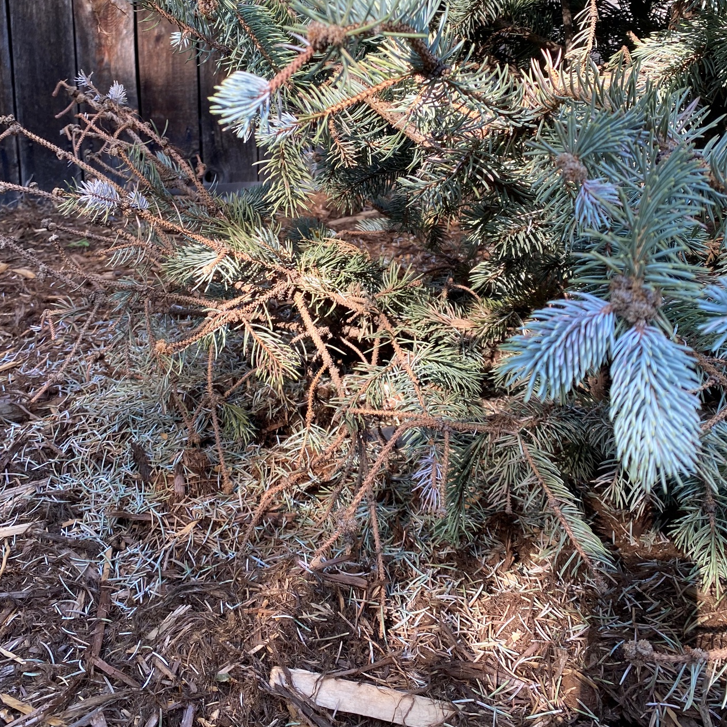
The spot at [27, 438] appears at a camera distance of 103.1 cm.
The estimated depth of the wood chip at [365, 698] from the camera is 81.3 cm.
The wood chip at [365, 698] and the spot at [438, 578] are 11.1 cm apart.
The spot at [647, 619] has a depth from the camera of 83.9 cm.
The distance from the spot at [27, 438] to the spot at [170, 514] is 17.3 cm.
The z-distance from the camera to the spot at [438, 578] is 88.0 cm.
